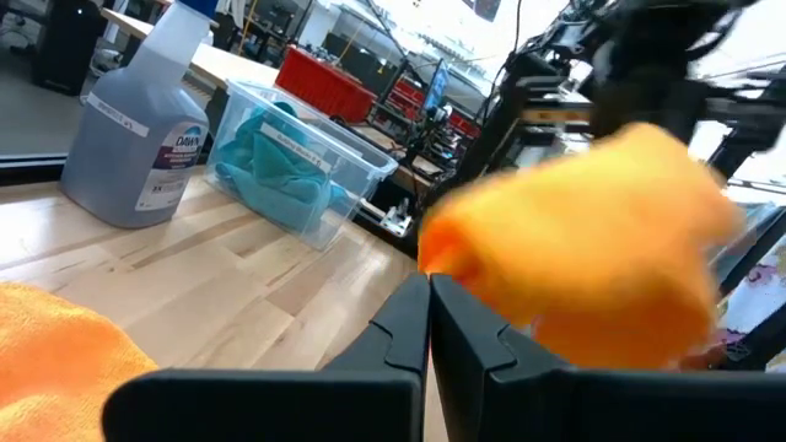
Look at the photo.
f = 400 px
Prompt: The cloth at (629, 287) won't move. To reach it, does the white tag at (132, 124) go up or down in the image? Answer in JSON.
Response: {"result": "down"}

Prompt: Looking at this image, would you say the white tag at (132, 124) sits to the right of the gripper? Answer in JSON.
Response: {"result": false}

Prompt: camera fixed. does the cloth at (629, 287) move left or right to get centred horizontally? Answer in JSON.
Response: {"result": "left"}

Prompt: Does sliding the white tag at (132, 124) across to the cloth at (629, 287) bring it closer to the camera or take it farther from the camera? Answer in JSON.
Response: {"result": "closer"}

